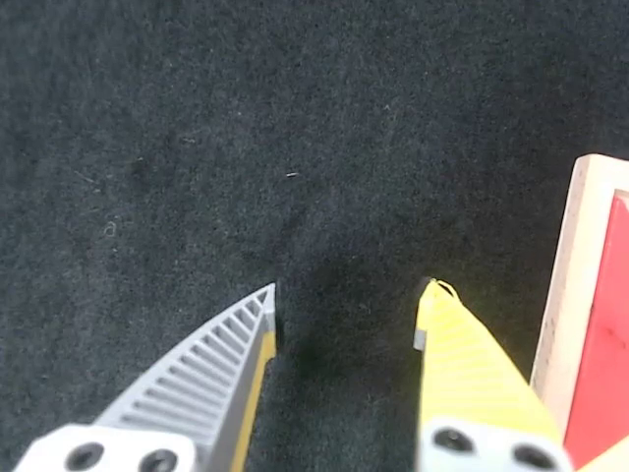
Comparing point [214, 350] with the worktop near [197, 118], the nearer to the camera is point [214, 350].
From where the picture was taken, point [87, 212] is about 5.8 inches away.
The depth of point [364, 418] is 5.8 inches.
Point [537, 365] is at a depth of 5.9 inches.
In this image, the depth of point [68, 400] is roughly 5.7 inches.
The distance of the worktop near [197, 118] from point [87, 212] is about 1.9 inches.
